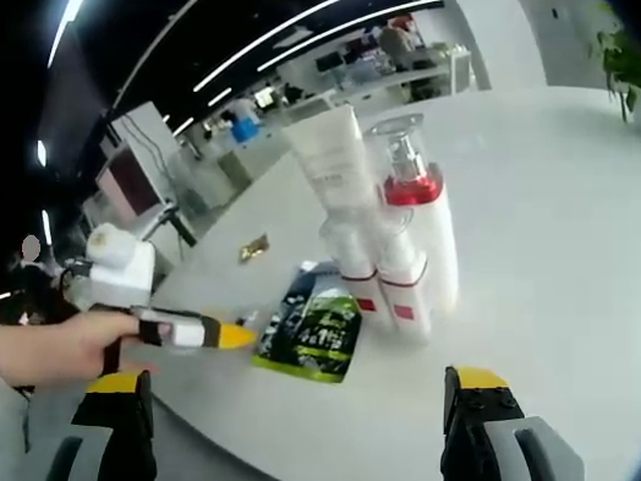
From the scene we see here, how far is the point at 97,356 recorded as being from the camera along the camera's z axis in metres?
0.160

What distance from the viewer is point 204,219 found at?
3503 mm

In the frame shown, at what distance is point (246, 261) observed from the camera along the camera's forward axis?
464 millimetres

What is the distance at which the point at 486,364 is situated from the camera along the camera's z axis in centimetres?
15.6

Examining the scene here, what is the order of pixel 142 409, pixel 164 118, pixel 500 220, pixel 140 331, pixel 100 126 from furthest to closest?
pixel 164 118 > pixel 100 126 > pixel 500 220 > pixel 140 331 > pixel 142 409

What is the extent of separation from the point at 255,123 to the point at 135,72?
2.117 metres

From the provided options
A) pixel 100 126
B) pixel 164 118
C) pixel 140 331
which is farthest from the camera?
pixel 164 118

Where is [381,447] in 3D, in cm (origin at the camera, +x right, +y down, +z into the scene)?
(4.9, 14.9, 14.1)

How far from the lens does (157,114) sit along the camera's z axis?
355.3 centimetres

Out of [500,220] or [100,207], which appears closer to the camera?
[500,220]

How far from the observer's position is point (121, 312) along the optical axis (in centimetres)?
18.2

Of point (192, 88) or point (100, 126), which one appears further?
point (192, 88)

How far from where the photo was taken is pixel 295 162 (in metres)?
0.899

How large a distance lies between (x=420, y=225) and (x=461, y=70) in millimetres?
1864

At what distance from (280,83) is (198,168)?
217.8 cm

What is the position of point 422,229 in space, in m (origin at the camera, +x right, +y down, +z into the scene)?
(0.066, -0.008, 0.159)

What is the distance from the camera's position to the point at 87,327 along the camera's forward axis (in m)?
0.151

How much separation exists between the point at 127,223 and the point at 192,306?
578mm

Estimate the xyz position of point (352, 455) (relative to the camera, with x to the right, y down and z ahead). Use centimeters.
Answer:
(2.9, 15.9, 14.3)

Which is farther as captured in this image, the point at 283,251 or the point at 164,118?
the point at 164,118

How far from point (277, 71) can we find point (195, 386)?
491.6 cm

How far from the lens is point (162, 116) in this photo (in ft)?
12.496

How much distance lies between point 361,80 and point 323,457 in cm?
418.5
